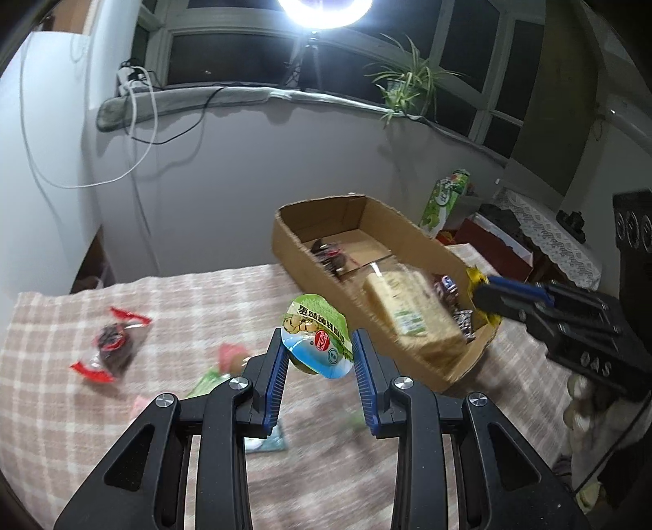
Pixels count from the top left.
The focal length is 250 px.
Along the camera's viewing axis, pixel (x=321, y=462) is 5.8 in out.
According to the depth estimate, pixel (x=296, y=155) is 23.3 in from the camera.
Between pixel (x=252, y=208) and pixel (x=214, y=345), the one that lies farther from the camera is pixel (x=252, y=208).
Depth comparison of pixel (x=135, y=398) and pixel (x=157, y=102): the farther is pixel (x=157, y=102).
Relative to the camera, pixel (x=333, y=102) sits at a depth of 20.5 in.
